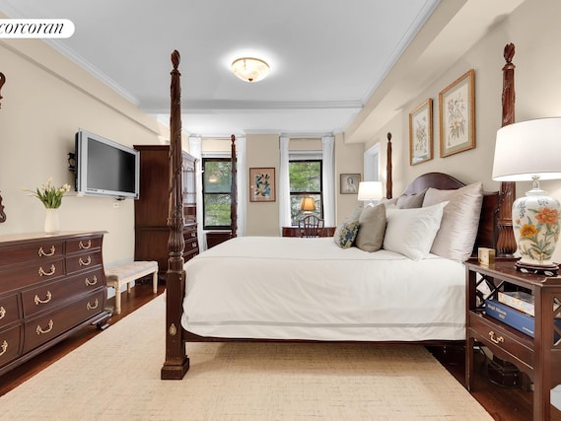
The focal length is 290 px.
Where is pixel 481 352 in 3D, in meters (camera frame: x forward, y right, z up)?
(2.06, 1.44, -1.01)

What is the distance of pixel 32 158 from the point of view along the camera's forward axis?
8.45ft

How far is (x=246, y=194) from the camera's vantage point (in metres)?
5.79

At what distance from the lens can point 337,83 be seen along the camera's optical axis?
12.0ft

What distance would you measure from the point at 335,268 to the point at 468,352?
0.87 metres

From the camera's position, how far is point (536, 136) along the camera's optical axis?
1.25 metres

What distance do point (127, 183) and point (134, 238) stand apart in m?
0.93

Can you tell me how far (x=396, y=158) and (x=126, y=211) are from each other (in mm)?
3815

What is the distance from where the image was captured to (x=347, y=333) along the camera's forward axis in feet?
5.75

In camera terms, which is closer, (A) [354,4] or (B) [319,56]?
(A) [354,4]

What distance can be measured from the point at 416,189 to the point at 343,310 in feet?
5.97

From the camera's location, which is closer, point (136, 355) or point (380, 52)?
point (136, 355)

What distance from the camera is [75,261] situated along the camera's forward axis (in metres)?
2.32

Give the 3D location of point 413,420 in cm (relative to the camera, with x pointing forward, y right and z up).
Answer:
(140, 65, -102)

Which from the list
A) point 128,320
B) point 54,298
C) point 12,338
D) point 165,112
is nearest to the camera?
point 12,338

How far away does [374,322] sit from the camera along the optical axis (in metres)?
1.74

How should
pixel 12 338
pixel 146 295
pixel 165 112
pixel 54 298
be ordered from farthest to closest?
pixel 165 112 → pixel 146 295 → pixel 54 298 → pixel 12 338

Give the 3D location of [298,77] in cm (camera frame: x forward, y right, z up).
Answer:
(350, 22, 160)

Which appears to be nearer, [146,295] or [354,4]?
[354,4]

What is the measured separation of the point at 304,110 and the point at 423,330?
11.7 feet

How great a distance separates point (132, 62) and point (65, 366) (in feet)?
9.50

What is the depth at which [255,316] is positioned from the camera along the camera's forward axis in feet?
5.79

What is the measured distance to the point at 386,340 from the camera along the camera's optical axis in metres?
1.75
